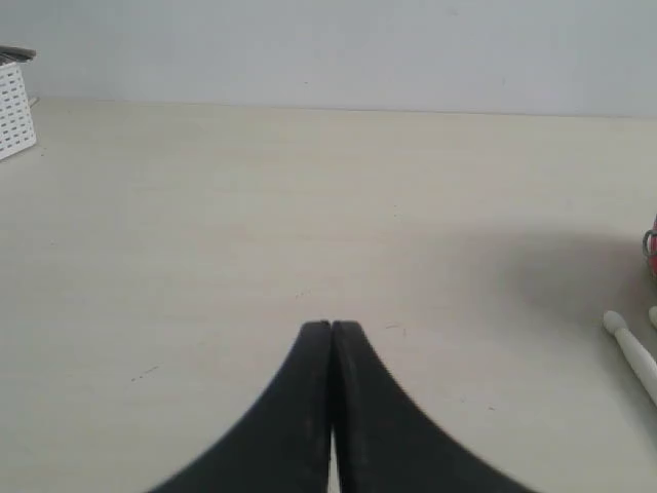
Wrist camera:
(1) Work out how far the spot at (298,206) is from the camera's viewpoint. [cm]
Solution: 47.9 cm
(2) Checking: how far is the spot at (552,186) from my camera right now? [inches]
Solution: 20.6 in
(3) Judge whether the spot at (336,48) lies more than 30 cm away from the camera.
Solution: Yes
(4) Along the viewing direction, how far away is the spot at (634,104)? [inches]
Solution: 26.2 in
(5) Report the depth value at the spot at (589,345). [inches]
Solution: 13.7 in
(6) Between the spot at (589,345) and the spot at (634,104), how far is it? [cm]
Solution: 45.4 cm
